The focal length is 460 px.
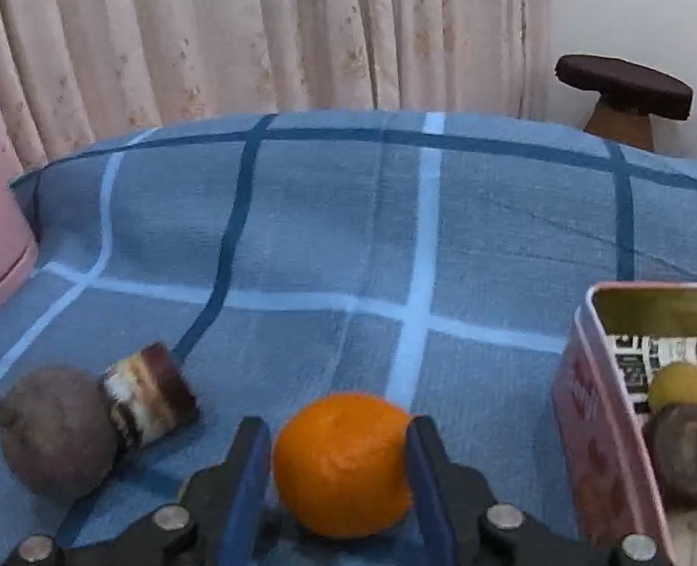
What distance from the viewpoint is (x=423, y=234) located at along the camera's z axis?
232mm

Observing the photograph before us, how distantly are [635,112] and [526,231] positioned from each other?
1857 mm

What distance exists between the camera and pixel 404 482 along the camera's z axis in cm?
12.2

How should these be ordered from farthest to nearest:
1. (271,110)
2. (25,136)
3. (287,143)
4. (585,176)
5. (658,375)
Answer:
1. (271,110)
2. (25,136)
3. (287,143)
4. (585,176)
5. (658,375)

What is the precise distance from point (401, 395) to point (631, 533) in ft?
0.33

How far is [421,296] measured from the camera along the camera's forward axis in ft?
0.71

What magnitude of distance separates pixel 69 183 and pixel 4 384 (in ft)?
0.55

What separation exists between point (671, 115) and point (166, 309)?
6.516 feet

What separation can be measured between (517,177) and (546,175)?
0.053 ft

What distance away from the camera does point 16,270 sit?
10.59 inches

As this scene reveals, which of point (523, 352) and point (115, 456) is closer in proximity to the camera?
point (115, 456)

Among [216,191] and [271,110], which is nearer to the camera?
[216,191]

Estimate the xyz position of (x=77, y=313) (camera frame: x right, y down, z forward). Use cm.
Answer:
(-15.9, 1.5, 23.8)

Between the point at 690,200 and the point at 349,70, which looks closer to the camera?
the point at 690,200

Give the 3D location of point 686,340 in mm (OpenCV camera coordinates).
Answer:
(154, 23, 167)

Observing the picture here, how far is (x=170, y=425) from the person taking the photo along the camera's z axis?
0.16 metres

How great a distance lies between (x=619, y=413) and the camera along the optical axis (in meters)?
0.11

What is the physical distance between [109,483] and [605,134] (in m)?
2.04

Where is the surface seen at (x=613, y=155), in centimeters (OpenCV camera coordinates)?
(14.6, -7.2, 21.8)

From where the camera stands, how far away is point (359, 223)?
0.24 metres

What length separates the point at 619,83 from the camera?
147.1cm

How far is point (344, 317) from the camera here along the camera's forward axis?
8.19 inches

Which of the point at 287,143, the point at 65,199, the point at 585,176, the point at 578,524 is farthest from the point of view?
the point at 65,199
